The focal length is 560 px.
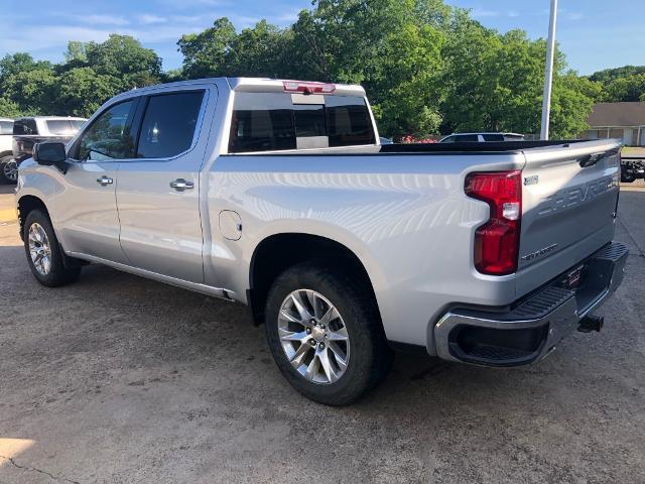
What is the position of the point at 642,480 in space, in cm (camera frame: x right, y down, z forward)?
(147, 109, 255)

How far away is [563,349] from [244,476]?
8.33ft

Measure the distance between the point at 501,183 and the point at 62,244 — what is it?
14.3ft

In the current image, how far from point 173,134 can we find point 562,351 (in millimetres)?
3218

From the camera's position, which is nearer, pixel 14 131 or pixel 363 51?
pixel 14 131

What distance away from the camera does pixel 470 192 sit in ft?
8.14

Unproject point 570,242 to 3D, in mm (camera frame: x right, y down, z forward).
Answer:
(1373, 3, 3070)

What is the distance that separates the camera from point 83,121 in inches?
685

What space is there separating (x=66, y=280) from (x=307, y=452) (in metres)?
3.95

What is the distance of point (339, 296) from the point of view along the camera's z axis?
3.03 metres

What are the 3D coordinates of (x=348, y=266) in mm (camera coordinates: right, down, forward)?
(148, 142, 3191)

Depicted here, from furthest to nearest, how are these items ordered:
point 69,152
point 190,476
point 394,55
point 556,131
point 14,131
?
point 394,55 → point 556,131 → point 14,131 → point 69,152 → point 190,476

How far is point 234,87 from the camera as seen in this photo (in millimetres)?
3783

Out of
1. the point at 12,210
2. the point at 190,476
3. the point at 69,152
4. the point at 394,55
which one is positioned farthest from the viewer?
the point at 394,55

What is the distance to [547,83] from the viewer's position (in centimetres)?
1594

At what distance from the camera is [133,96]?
14.7 feet

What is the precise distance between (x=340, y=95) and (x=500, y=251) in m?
2.63

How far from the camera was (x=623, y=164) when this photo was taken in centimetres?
1586

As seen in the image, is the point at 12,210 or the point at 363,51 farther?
the point at 363,51

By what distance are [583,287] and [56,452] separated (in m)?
3.14

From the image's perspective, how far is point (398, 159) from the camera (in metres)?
2.73

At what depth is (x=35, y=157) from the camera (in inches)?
195

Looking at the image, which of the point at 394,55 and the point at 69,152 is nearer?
the point at 69,152
